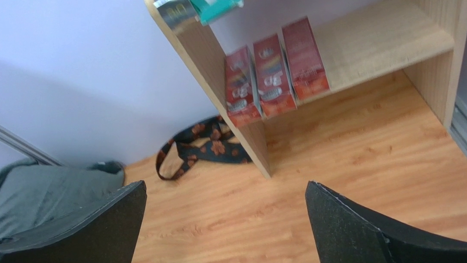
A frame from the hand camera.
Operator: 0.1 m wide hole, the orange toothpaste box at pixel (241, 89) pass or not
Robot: yes
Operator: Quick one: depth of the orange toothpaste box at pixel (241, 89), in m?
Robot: about 0.525 m
